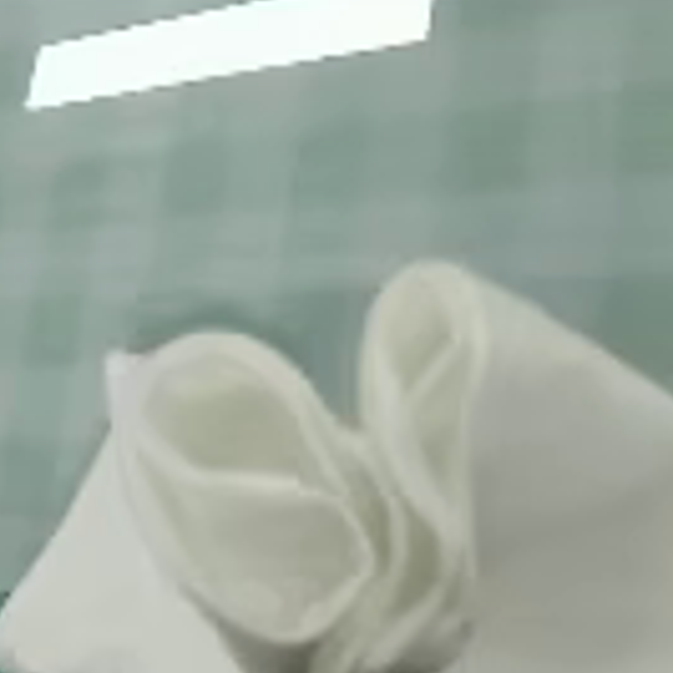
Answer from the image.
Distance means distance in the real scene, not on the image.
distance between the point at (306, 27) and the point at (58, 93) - 16.3 cm.
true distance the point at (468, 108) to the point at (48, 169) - 25.4 cm.
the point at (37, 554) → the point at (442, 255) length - 25.0 cm.
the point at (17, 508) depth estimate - 58.7 cm.
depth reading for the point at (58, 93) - 66.8 cm.
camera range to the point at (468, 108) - 52.2 cm.
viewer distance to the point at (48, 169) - 65.4 cm.
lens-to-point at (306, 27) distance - 58.8 cm.
